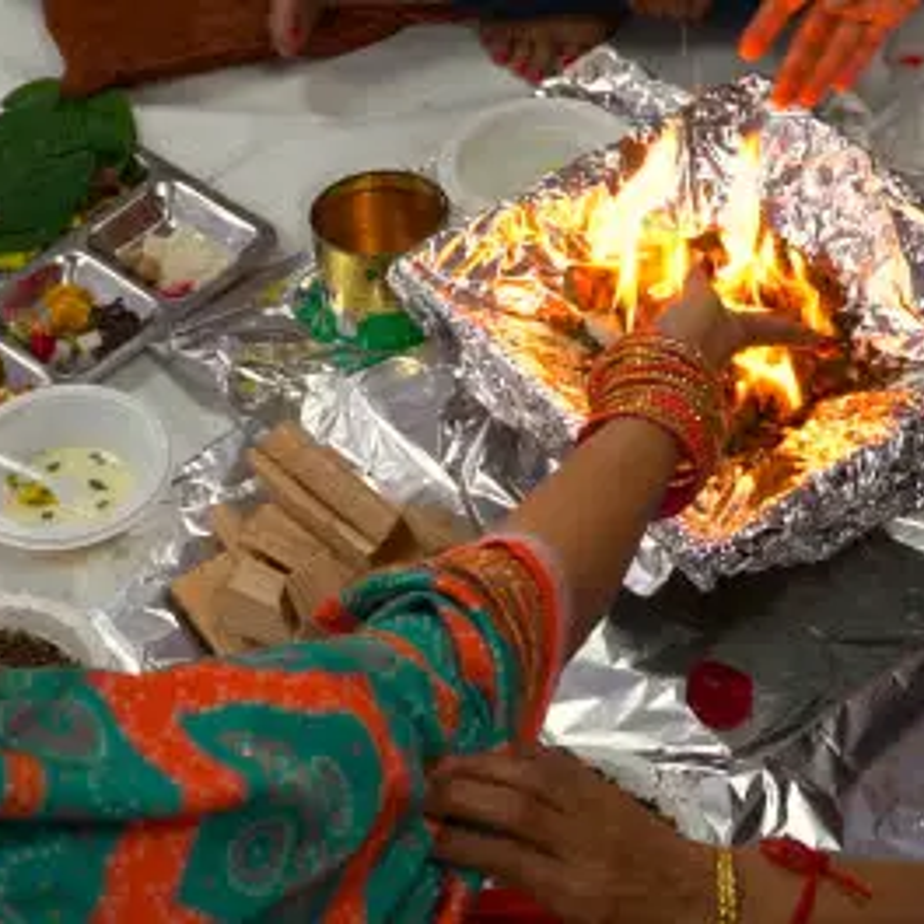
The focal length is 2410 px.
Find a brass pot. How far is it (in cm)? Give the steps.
Position in the image: (372, 236)
Edges: (334, 313), (404, 173)
Apparent size = √((404 − 334)² + (313 − 173)²) = 157 px
True size ≈ 9.3 cm
Depth = focal length × true size ÷ apparent size = 2410 × 9.3 ÷ 157 = 142.8 cm
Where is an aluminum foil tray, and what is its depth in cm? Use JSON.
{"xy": [883, 302], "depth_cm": 133.1}
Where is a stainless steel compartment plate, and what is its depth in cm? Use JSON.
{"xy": [78, 278], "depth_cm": 145.1}
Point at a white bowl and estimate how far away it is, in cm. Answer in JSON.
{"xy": [61, 432], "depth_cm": 136.2}
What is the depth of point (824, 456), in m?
1.244
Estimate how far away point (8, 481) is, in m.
1.342
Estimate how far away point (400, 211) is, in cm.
143.6
